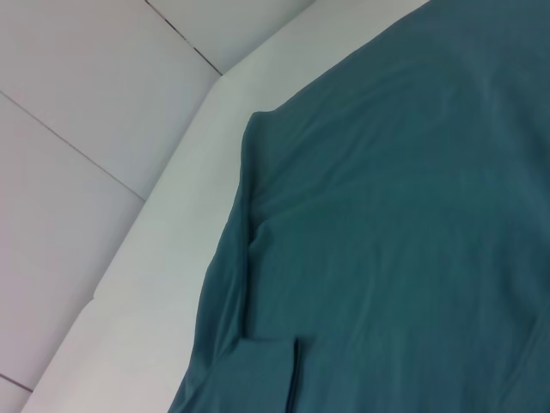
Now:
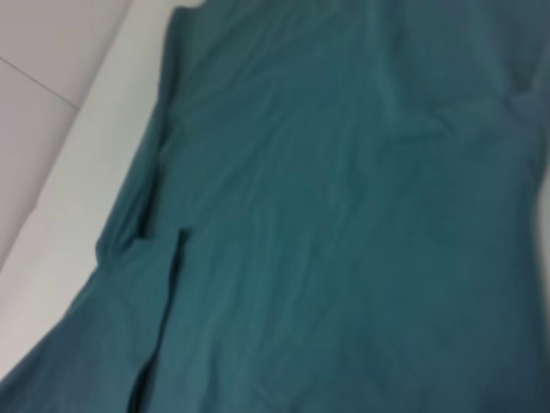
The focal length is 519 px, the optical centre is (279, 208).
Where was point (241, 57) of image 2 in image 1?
[329, 164]
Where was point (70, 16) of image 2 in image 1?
[146, 112]
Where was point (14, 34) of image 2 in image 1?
[91, 126]
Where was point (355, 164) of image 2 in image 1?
[496, 307]
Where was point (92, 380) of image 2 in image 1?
out of view
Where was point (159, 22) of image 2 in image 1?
[234, 122]
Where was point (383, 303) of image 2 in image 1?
out of view
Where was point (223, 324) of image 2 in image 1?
out of view
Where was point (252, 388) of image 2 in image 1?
out of view
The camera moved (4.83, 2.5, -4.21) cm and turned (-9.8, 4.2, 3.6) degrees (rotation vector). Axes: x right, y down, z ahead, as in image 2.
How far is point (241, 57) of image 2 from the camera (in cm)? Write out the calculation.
Same point in image 1: (329, 164)
Lens distortion: small
Corrected for the turn = (329, 164) rotated by (9.8, -4.2, -3.6) degrees = (286, 71)
Shift in x = 286 − 241 = 45 px
Pixels from centre = 286 − 279 = 7 px
Depth = (focal length × move right − pixels from centre × move ahead) ÷ shift = (519 × 4.83 − 7 × (-4.21)) ÷ 45 = (2506.77 − (-29.47)) ÷ 45 = 2536.24 ÷ 45 = 56.4 cm
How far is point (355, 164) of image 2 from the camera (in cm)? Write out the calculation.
Same point in image 1: (496, 307)
Lens distortion: small
Corrected for the turn = (496, 307) rotated by (9.8, -4.2, -3.6) degrees = (452, 204)
Shift in x = 452 − 355 = 97 px
Pixels from centre = 452 − 279 = 173 px
Depth = (focal length × move right − pixels from centre × move ahead) ÷ shift = (519 × 4.83 − 173 × (-4.21)) ÷ 97 = (2506.77 − (-728.33)) ÷ 97 = 3235.1 ÷ 97 = 33.4 cm
